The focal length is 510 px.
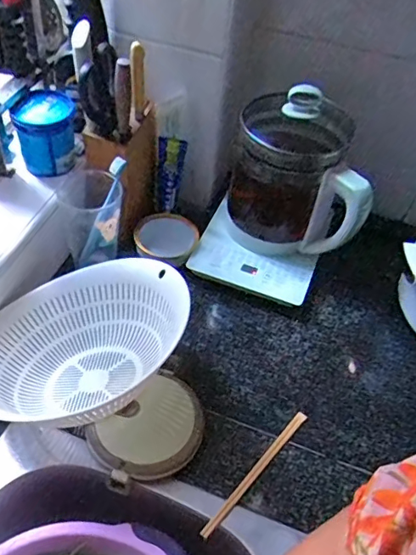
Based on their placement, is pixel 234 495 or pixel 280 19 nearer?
pixel 234 495

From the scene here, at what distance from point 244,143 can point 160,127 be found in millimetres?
126

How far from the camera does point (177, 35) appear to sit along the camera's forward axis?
0.790 m

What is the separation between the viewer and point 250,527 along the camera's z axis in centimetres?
54.6

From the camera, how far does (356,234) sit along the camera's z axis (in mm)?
760

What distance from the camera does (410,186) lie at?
3.003 feet

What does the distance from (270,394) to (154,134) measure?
405 millimetres

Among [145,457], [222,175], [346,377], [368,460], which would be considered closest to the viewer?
[145,457]

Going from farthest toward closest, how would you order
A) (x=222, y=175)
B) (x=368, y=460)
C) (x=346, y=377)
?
1. (x=222, y=175)
2. (x=346, y=377)
3. (x=368, y=460)

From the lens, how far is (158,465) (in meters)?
0.565

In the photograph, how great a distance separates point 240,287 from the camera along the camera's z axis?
0.767m

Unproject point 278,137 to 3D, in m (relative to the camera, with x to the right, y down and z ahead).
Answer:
(0.105, -0.209, 0.828)

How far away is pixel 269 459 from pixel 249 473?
0.034 meters

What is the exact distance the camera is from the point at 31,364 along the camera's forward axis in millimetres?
621

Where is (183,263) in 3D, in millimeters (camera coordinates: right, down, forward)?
(-39, -19, 794)

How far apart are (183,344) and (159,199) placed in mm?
247

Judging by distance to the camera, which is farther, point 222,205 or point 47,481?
point 222,205

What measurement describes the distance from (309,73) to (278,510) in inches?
22.33

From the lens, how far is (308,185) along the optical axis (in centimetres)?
75.9

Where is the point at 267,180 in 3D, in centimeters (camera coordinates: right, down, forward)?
(8.4, -13.7, 77.8)

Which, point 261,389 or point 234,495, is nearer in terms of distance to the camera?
point 234,495

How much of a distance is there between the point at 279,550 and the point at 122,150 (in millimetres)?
563

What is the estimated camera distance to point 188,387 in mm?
641
